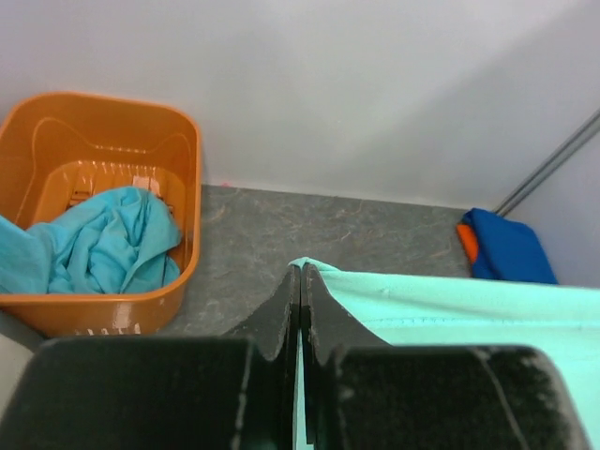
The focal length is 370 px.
excess range of the surface at x=214, y=191 relative to the surface at x=190, y=227 (m):
0.223
closer one (the surface at x=182, y=234, the turquoise t-shirt @ x=104, y=239):
turquoise t-shirt @ x=104, y=239
true distance the turquoise t-shirt @ x=104, y=239 to the surface at x=190, y=227 (m):
0.127
shallower of the surface at x=266, y=37 and the surface at x=362, y=155:
surface at x=266, y=37
straight-line distance the surface at x=560, y=166 to the surface at x=214, y=191 (m):
0.846
depth to the surface at x=130, y=115 (m):
0.644
